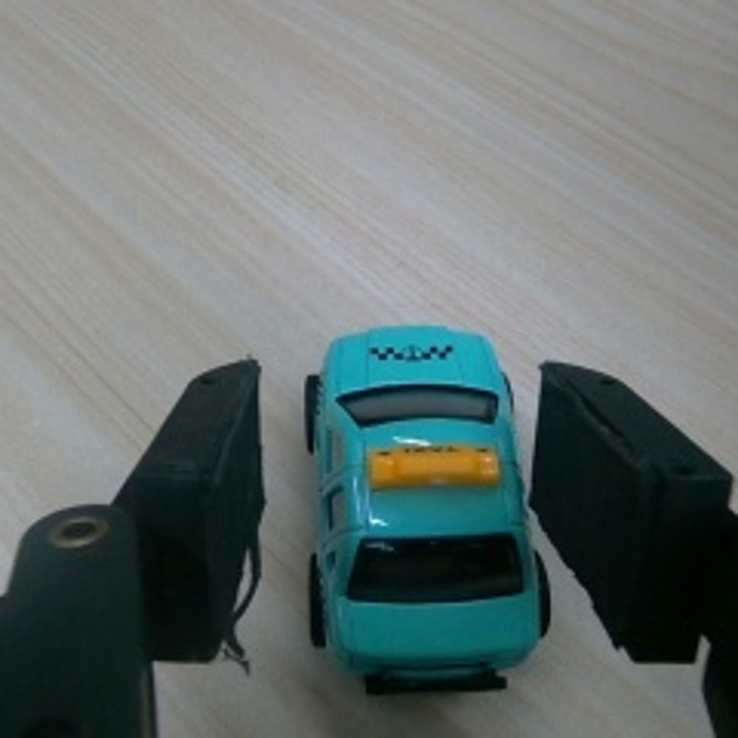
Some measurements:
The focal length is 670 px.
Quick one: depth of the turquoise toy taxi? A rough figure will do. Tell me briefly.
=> The turquoise toy taxi sits about 4 inches away.
